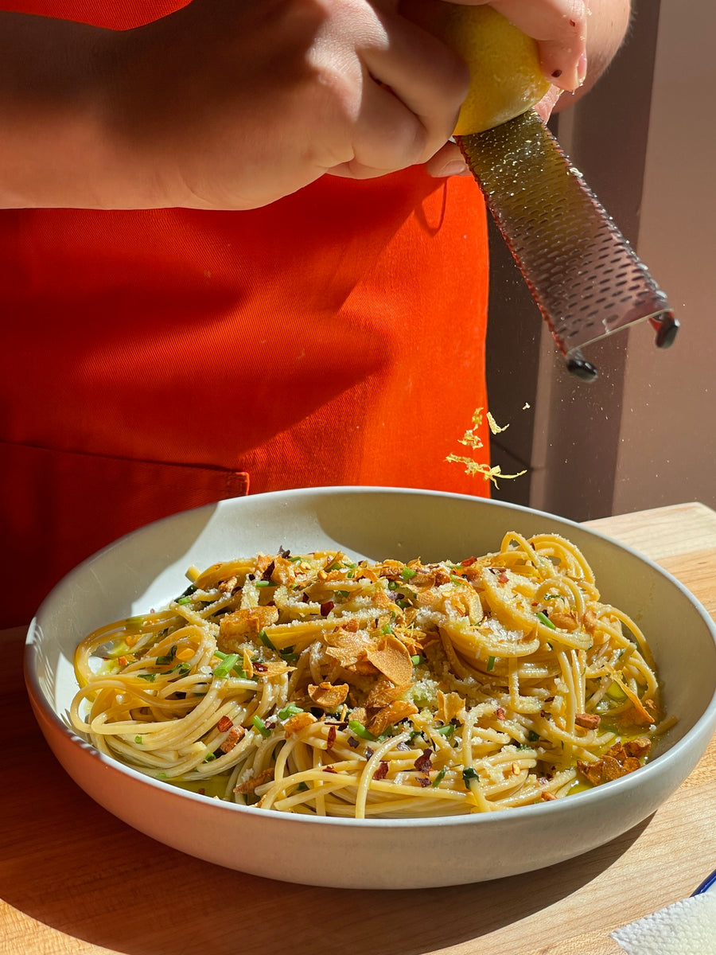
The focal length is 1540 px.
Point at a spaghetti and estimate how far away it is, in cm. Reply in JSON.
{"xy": [380, 686], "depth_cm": 53.6}
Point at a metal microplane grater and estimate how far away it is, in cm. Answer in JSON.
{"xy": [562, 239], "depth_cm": 48.7}
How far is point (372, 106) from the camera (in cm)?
51.1
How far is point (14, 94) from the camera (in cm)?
55.5
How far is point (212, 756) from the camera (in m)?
0.54
